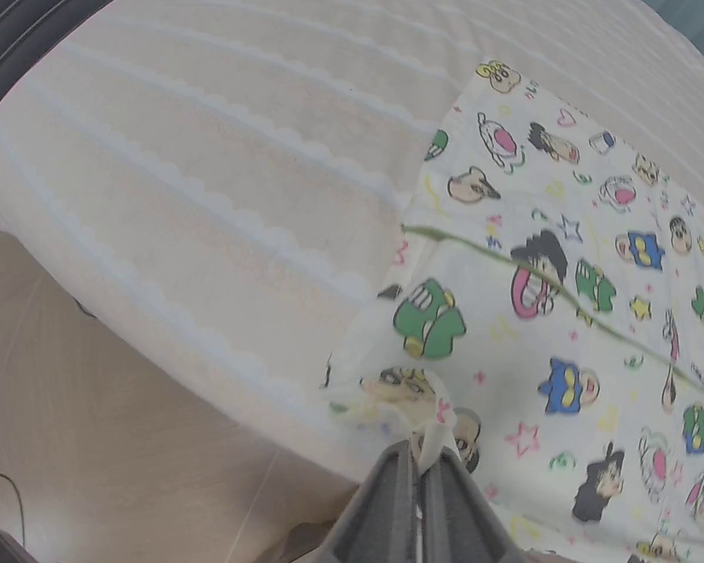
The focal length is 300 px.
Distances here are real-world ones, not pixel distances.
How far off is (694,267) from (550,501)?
29.4cm

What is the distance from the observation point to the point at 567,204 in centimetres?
21.6

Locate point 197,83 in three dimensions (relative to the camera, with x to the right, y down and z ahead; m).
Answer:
(-0.157, -0.188, 0.259)

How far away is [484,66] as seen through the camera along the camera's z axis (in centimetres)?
26.8

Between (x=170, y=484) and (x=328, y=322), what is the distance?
627 millimetres

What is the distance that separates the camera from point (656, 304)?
18.4 cm

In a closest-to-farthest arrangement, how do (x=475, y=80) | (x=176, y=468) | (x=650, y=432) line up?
(x=650, y=432), (x=475, y=80), (x=176, y=468)

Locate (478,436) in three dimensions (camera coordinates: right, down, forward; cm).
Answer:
(7.6, 9.8, 16.7)

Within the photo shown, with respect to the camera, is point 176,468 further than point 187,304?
Yes

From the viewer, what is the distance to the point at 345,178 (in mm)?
224

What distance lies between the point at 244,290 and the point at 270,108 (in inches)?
6.34

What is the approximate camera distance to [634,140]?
250 mm

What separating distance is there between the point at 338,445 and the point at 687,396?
312mm

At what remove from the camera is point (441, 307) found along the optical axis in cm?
18.9

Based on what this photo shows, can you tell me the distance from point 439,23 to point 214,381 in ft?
1.440

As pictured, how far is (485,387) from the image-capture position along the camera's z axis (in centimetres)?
17.6

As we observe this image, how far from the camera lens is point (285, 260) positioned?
20.3 centimetres

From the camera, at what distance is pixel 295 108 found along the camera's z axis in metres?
0.247

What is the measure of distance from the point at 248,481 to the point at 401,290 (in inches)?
22.41

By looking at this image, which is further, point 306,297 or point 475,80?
point 475,80

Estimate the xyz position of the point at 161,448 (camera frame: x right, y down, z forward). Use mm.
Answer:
(-407, 333, 547)

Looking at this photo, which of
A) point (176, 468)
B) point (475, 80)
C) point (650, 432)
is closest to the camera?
point (650, 432)

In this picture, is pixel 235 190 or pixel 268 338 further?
pixel 235 190
